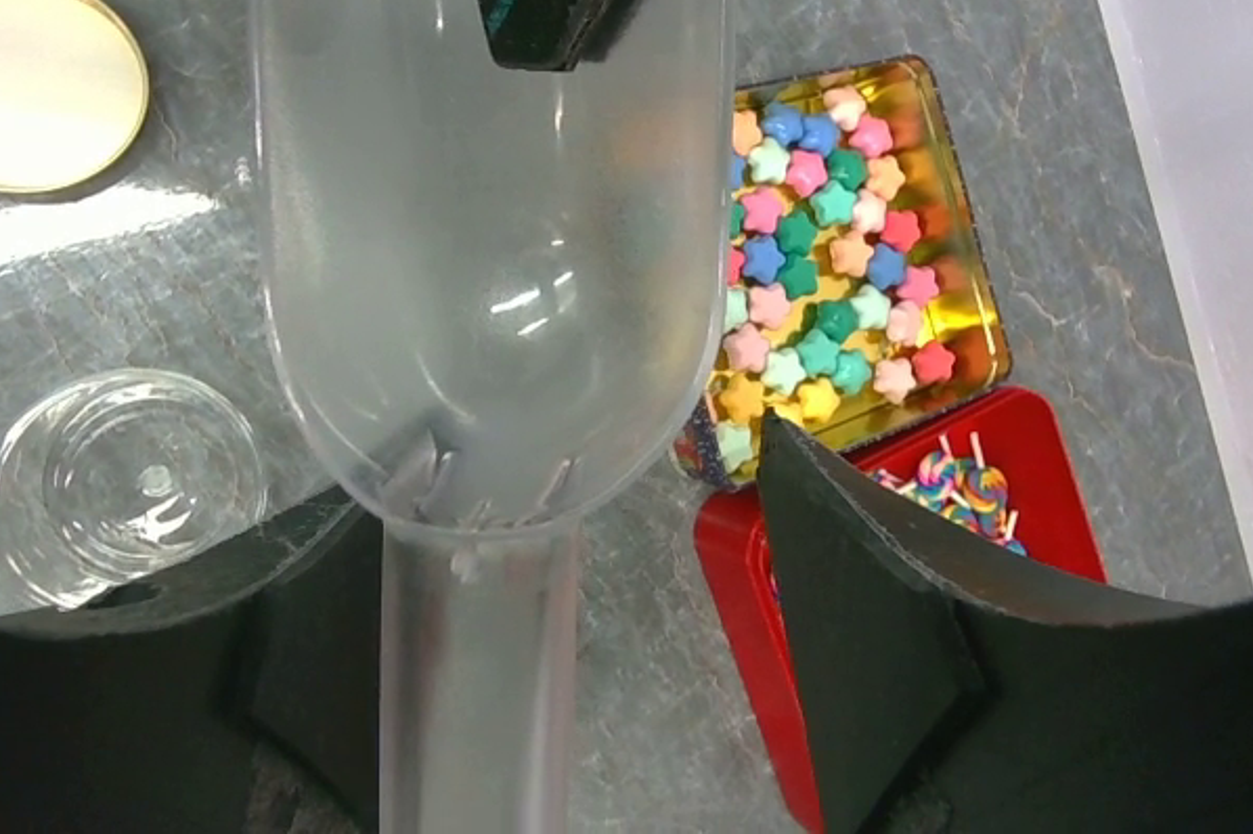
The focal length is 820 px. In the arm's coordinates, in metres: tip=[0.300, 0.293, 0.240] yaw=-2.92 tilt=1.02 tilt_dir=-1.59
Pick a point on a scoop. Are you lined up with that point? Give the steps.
Scoop: at (495, 242)
Going straight down, the gripper lands at: (424, 435)
Gap right in the image ≈ -0.026 m, ignoring height (the point only appears right of the landing spot because of the viewpoint)
Gap up in the image ≈ 0.030 m
Image right, in the arm's axes = (cos(yaw), sin(yaw)) = (cos(-2.92), sin(-2.92)) = (-0.976, -0.220)
Image up, in the arm's axes = (-sin(yaw), cos(yaw)) = (0.220, -0.976)
Move = gap right · image right + gap up · image up = -0.026 · (-0.976, -0.220) + 0.030 · (0.220, -0.976) = (0.032, -0.024) m
Goal = tip + move = (0.300, 0.293) + (0.032, -0.024) = (0.332, 0.269) m
Distance to move = √(0.032² + (-0.024)²) = 0.040 m
Lined up (within 0.02 m)? 0.040 ≥ 0.02, so no
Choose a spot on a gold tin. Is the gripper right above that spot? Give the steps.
Gold tin: at (899, 91)
Going straight down, the gripper lands at: (424, 435)
Gap right in the image ≈ 0.225 m
Gap up in the image ≈ 0.171 m
Image right, in the arm's axes = (cos(yaw), sin(yaw)) = (cos(-2.92), sin(-2.92)) = (-0.976, -0.220)
Image up, in the arm's axes = (-sin(yaw), cos(yaw)) = (0.220, -0.976)
Move = gap right · image right + gap up · image up = 0.225 · (-0.976, -0.220) + 0.171 · (0.220, -0.976) = (-0.182, -0.216) m
Goal = tip + move = (0.300, 0.293) + (-0.182, -0.216) = (0.118, 0.077) m
Distance to move = √((-0.182)² + (-0.216)²) = 0.282 m
Lined up (within 0.02 m)? 0.282 ≥ 0.02, so no
